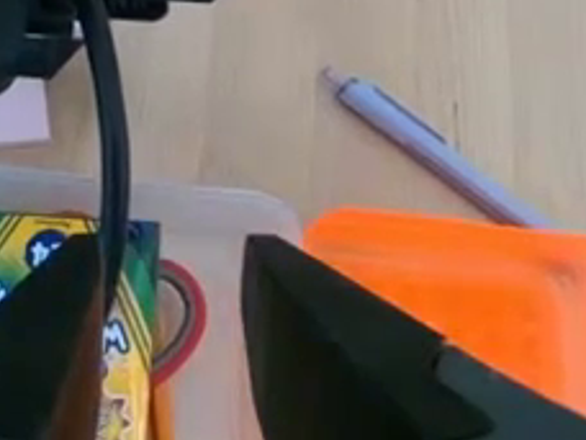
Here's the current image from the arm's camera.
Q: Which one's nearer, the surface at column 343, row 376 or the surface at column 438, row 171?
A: The surface at column 343, row 376
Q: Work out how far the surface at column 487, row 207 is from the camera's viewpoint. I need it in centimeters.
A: 38.5 centimetres
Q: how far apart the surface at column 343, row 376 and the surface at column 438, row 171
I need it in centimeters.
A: 31.0 centimetres
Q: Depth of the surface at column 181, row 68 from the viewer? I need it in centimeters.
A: 35.1 centimetres
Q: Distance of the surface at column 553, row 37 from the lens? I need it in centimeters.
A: 43.1 centimetres
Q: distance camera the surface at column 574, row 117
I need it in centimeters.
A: 42.1 centimetres
